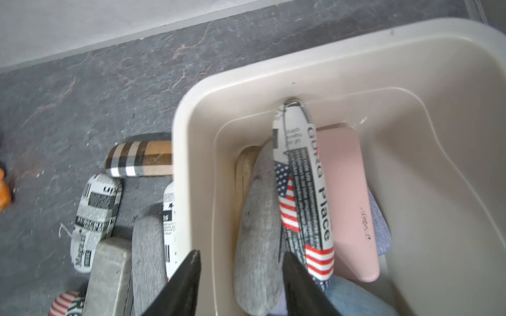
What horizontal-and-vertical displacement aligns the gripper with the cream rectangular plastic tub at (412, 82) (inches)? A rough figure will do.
6 inches right; 3 inches up
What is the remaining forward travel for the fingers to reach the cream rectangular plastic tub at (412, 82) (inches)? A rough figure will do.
roughly 4 inches
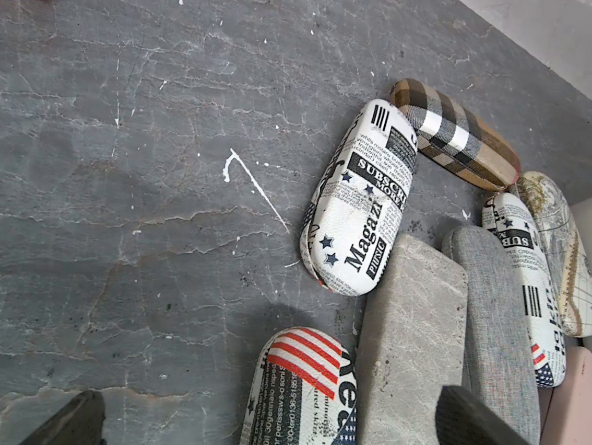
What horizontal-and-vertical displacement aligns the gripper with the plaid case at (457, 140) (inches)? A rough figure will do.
7 inches right; 0 inches up
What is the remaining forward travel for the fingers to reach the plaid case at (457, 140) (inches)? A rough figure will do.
roughly 10 inches
